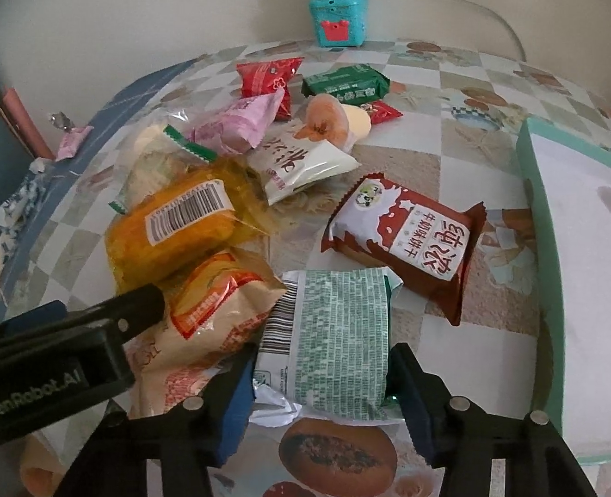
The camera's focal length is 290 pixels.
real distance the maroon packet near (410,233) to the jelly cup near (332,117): 10.4 cm
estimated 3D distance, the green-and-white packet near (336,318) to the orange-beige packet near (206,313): 5.3 cm
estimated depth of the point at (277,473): 9.8 cm
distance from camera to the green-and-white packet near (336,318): 10.9 cm
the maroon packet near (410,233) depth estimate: 12.6 cm
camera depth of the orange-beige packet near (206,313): 10.9 cm
